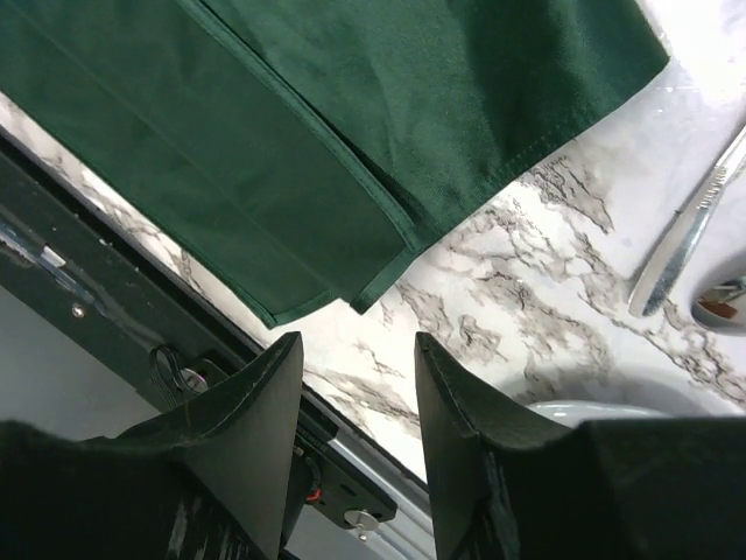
Operator: Are my fingertips within 5 centimetres of the cloth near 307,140?
Robot: No
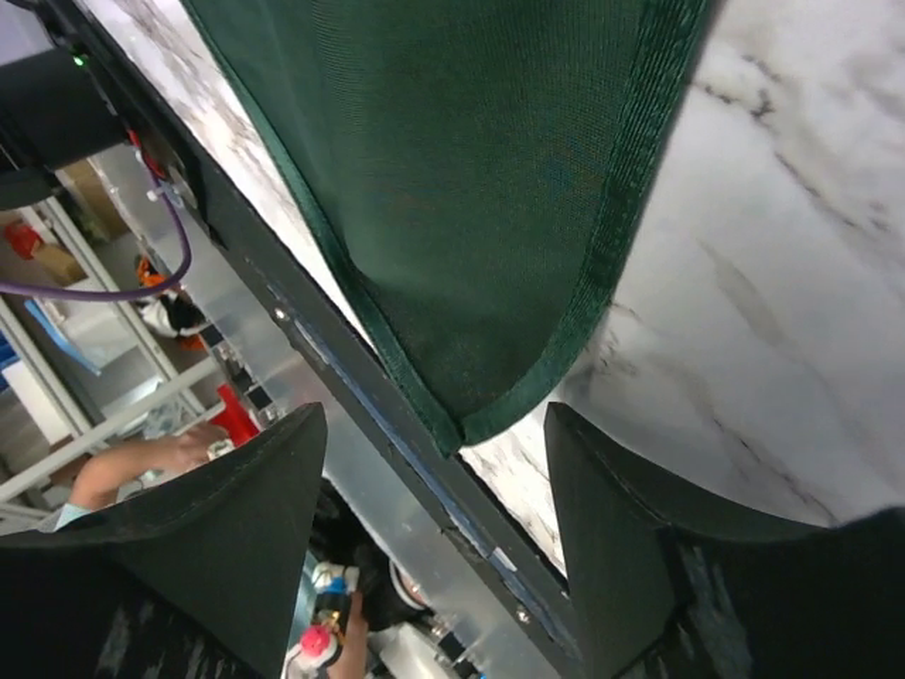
Operator: Are my fingertips within 4.4 centimetres of the cloth near 467,147?
Robot: No
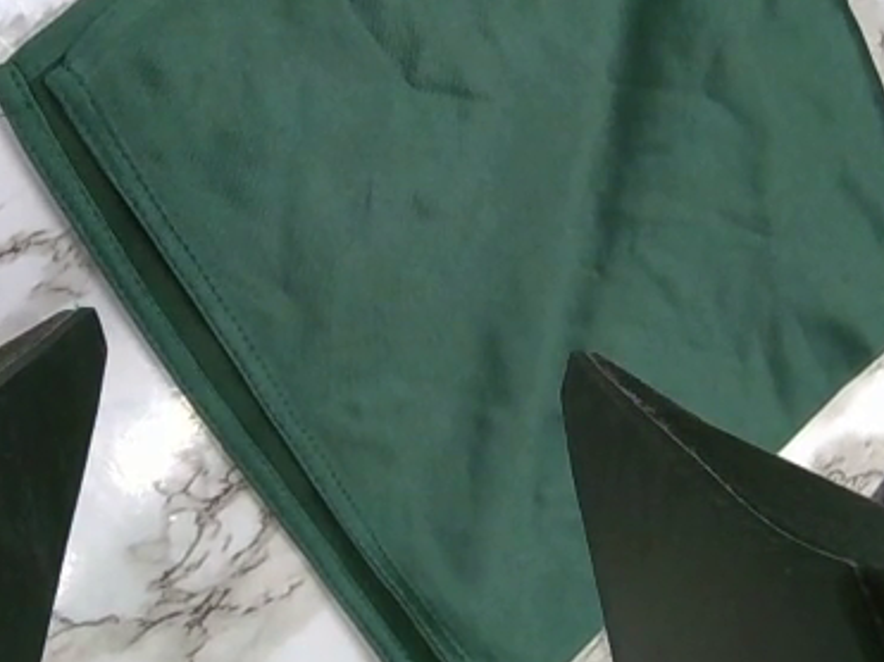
Operator: Are my fingertips within 7 centimetres of the cloth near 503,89?
Robot: No
